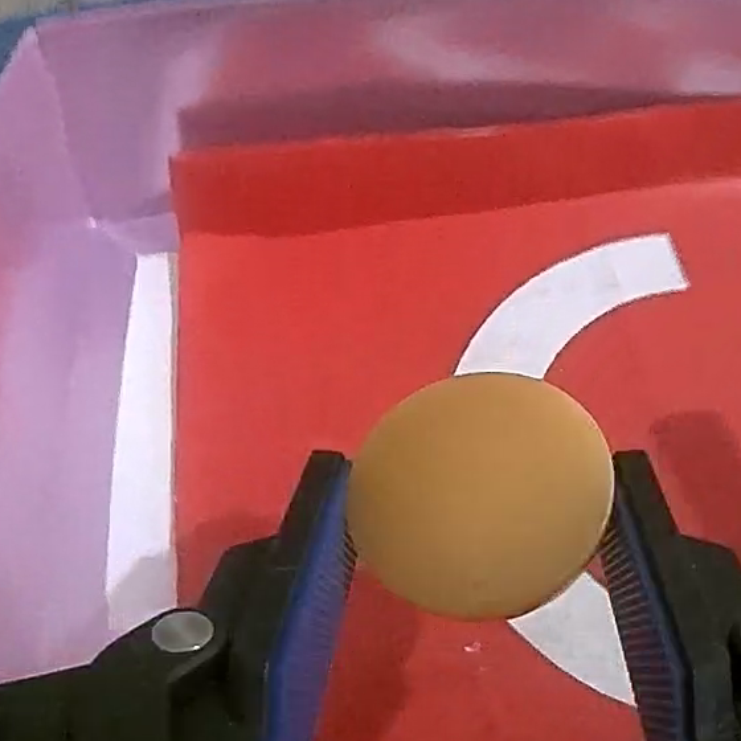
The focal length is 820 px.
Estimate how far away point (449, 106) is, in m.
0.21
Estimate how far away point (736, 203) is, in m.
0.24
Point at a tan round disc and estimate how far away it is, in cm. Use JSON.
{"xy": [483, 483], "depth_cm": 10.5}
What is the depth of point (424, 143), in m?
0.21
